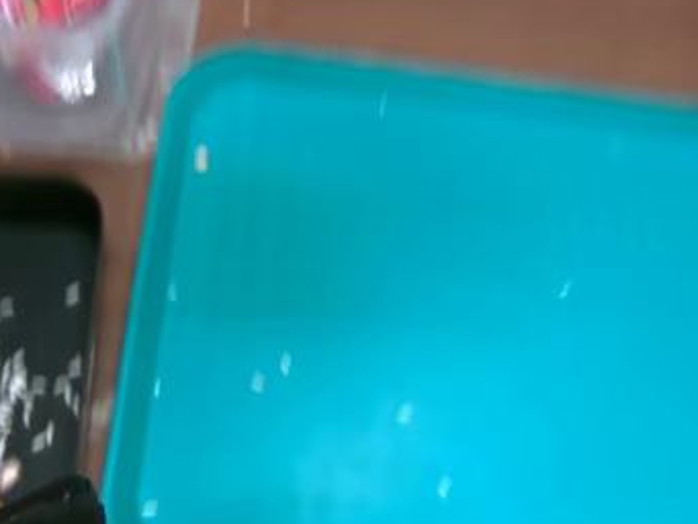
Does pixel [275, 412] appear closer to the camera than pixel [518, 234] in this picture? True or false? true
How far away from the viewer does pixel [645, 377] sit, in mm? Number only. 364
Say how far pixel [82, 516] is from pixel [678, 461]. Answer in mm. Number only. 342
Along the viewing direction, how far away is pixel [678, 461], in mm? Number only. 346
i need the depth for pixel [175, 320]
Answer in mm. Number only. 349
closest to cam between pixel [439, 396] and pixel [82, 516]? pixel [82, 516]
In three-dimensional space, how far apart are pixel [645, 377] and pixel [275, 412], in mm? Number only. 208
